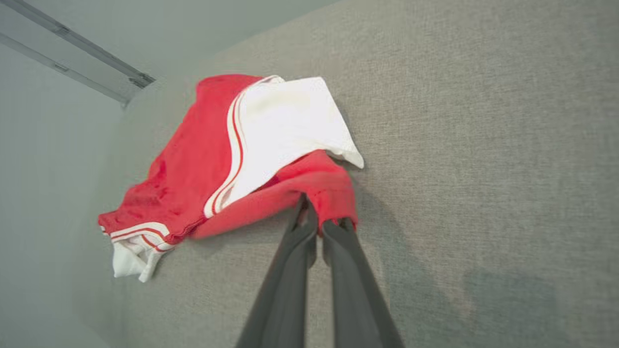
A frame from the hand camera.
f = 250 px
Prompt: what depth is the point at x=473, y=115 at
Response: 17.2 centimetres.

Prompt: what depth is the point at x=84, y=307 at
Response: 38.4 centimetres.

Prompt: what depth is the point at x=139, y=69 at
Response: 94.2 centimetres.

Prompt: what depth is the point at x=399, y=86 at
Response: 20.7 centimetres.

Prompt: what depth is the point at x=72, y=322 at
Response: 39.7 centimetres.

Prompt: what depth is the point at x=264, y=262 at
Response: 21.9 centimetres.

